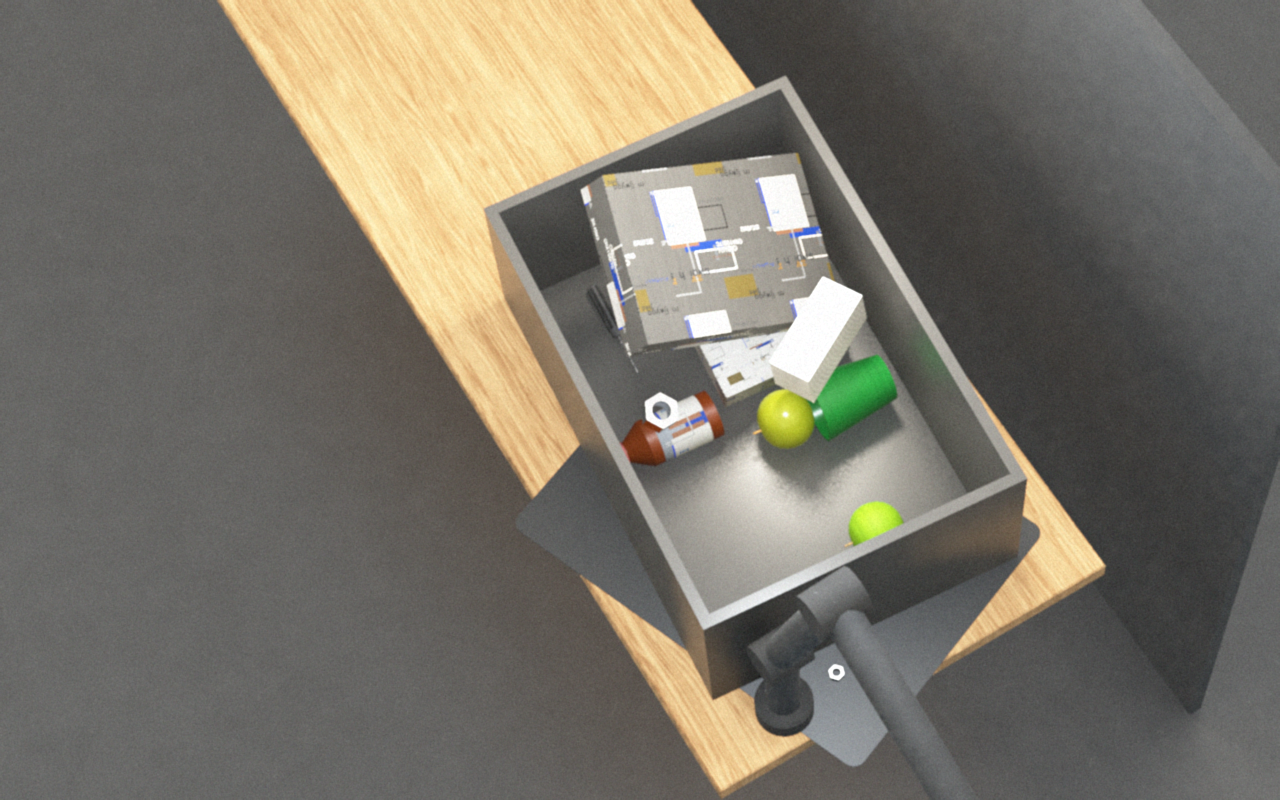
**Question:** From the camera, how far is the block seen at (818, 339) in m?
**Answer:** About 3.26 meters

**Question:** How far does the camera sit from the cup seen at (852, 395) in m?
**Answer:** About 3.32 meters

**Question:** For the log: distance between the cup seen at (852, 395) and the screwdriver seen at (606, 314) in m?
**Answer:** About 0.34 meters

